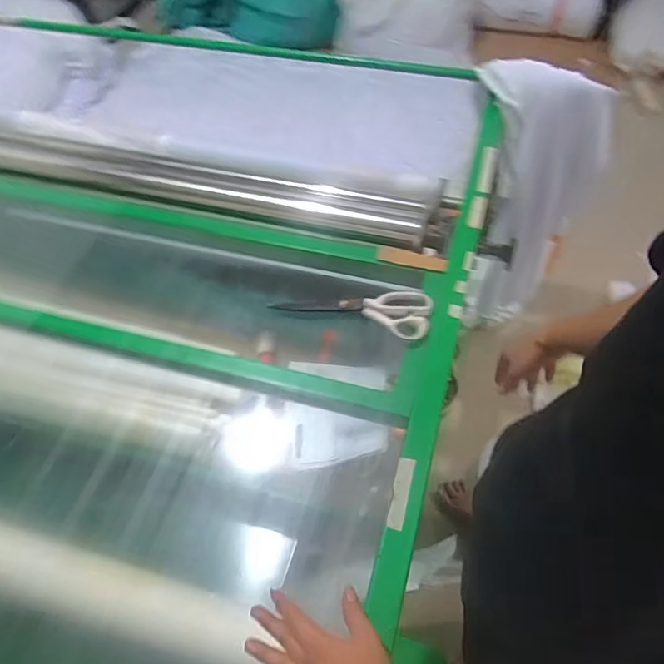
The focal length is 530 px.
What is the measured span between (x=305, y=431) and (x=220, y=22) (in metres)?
2.262

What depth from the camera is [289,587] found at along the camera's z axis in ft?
3.654

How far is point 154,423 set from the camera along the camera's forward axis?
1.078m

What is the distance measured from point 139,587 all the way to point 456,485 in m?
0.819

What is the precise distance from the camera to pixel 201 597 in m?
0.956

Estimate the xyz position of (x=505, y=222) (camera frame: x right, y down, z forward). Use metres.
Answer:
(0.406, -0.256, 1.199)

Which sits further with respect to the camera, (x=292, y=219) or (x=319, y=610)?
(x=319, y=610)

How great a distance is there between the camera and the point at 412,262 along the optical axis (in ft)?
2.790

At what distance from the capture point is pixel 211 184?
0.983m

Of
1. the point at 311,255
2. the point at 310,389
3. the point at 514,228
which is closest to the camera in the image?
the point at 310,389

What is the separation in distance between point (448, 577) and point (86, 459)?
1.093 metres

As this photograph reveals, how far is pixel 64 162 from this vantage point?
106.6 cm

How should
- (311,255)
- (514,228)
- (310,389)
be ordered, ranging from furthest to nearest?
(514,228) → (311,255) → (310,389)

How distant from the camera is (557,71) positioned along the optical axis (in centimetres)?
100.8

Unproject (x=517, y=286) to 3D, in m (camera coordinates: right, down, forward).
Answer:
(0.610, -0.150, 1.696)

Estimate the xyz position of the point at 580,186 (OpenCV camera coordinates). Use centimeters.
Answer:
(58.9, -34.5, 120.4)

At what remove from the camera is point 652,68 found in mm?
2136

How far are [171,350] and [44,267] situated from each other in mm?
545

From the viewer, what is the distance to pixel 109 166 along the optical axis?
3.441ft

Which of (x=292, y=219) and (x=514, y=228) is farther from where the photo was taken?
(x=514, y=228)

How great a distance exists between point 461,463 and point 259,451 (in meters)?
0.647

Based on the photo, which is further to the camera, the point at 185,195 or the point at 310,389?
the point at 185,195

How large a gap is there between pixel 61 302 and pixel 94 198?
0.347m
